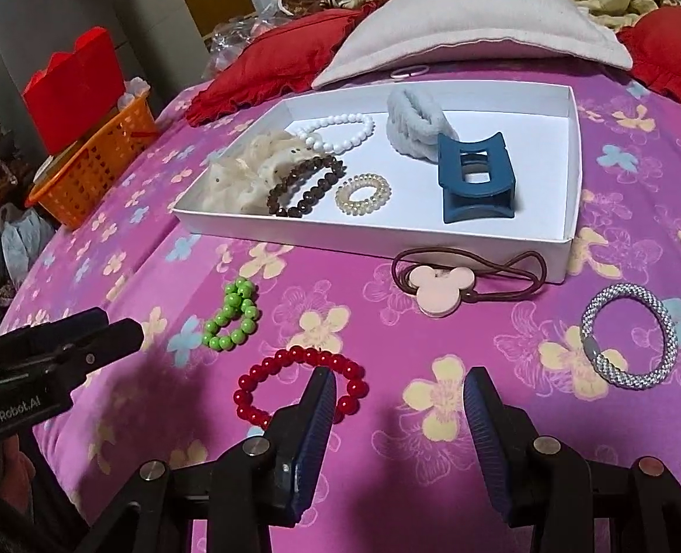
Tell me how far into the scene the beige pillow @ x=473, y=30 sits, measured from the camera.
Around 0.343 m.
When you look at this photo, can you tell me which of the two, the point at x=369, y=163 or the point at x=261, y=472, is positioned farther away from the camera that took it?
The point at x=369, y=163.
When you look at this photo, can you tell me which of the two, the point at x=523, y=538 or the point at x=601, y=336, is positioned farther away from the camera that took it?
The point at x=601, y=336.
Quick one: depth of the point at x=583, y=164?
Around 0.219 m.
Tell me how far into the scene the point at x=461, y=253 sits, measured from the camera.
Around 0.180 m.
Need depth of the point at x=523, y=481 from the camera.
Around 0.058 m.
